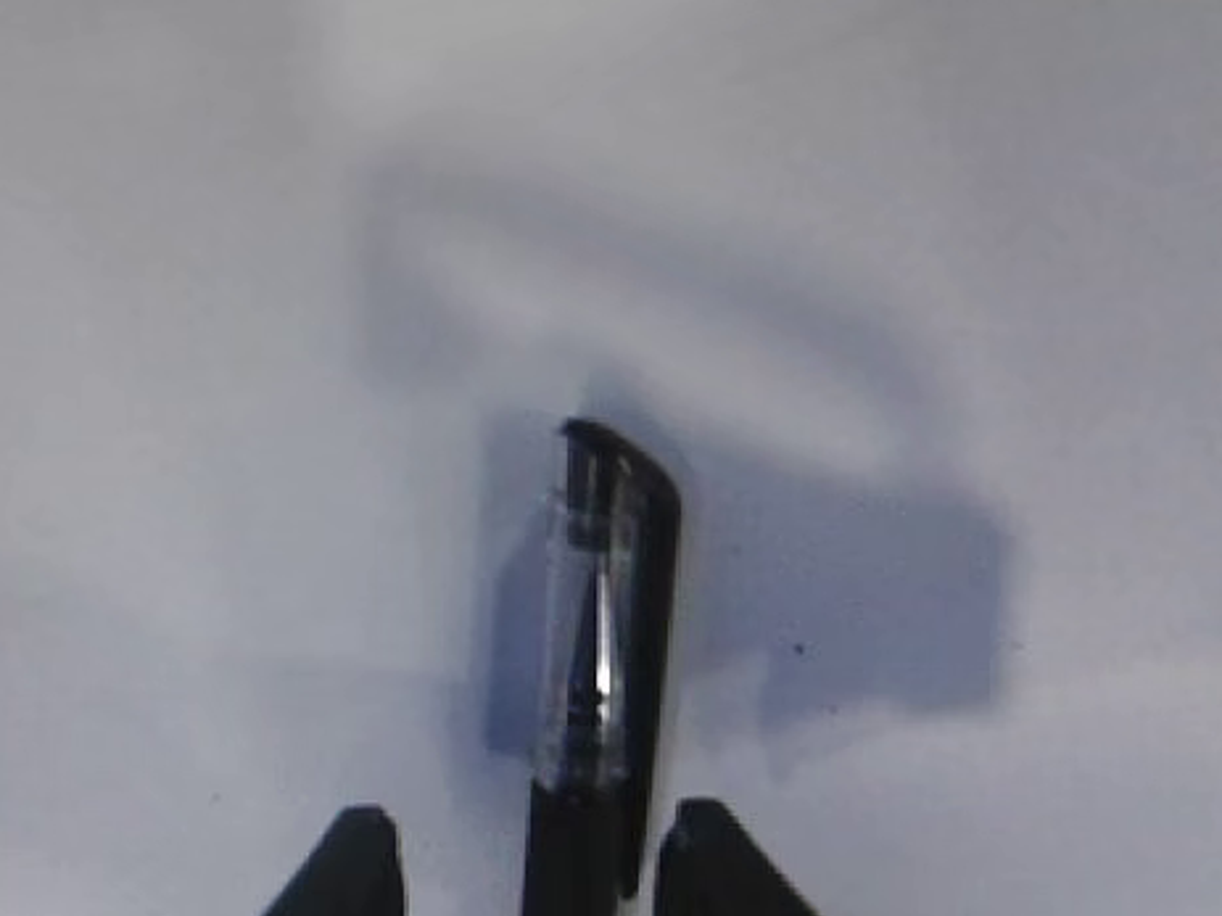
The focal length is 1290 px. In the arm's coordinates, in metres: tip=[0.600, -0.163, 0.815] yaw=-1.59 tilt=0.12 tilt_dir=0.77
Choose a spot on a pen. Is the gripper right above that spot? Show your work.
Pen: pixel (589, 753)
Spot straight below the gripper: (527, 762)
Error right in the picture ≈ 0.006 m
Error up in the picture ≈ 0.002 m
Picture right, in the arm's axes = (cos(yaw), sin(yaw)) = (cos(-1.59), sin(-1.59)) = (-0.019, -1.000)
Picture up, in the arm's axes = (-sin(yaw), cos(yaw)) = (1.000, -0.019)
Move = error right × picture right + error up × picture up = 0.006 × (-0.019, -1.000) + 0.002 × (1.000, -0.019) = (0.002, -0.006) m
Target = tip + move = (0.600, -0.163) + (0.002, -0.006) = (0.602, -0.169) m
Distance to move = √(0.002² + (-0.006)²) = 0.006 m
Lined up (within 0.02 m)? 0.006 < 0.02, so yes
